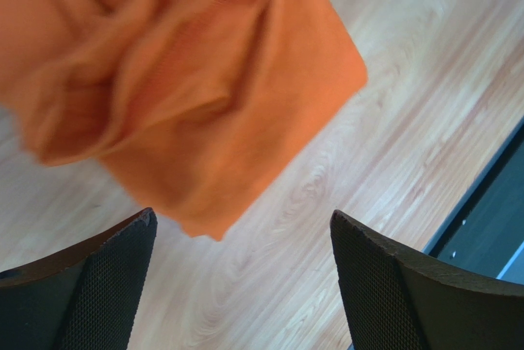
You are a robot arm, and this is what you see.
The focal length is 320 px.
### Along the gripper's forward direction, how far do the fingertips have left to the orange cloth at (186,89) in cm?
5.1 cm forward.

### Looking at this frame, should the TCP go left to align with the orange cloth? Return a boolean.
True

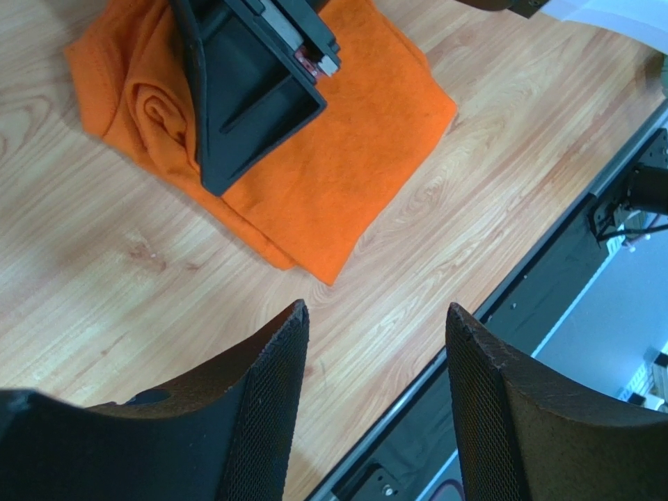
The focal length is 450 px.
### Along the gripper's forward direction, how far do the fingertips have left to the orange cloth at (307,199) in cm?
15.6 cm forward.

### Looking at this frame, should the TCP go left to align with the orange cloth? Return a boolean.
True

